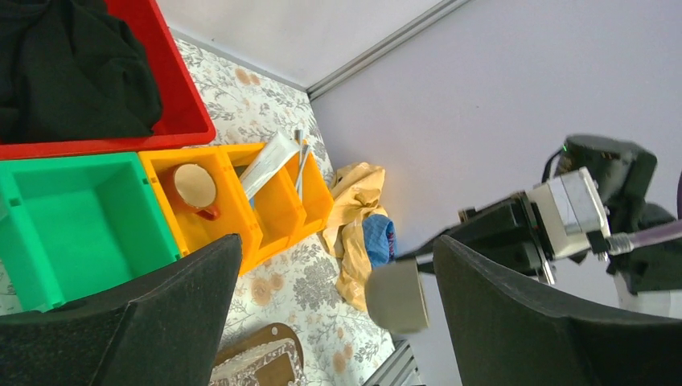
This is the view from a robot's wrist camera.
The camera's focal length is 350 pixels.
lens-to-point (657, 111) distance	0.663 m.
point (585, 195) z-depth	0.238 m.
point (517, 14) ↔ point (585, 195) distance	0.711 m.
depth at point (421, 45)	0.871 m.
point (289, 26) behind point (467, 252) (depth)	0.609 m.
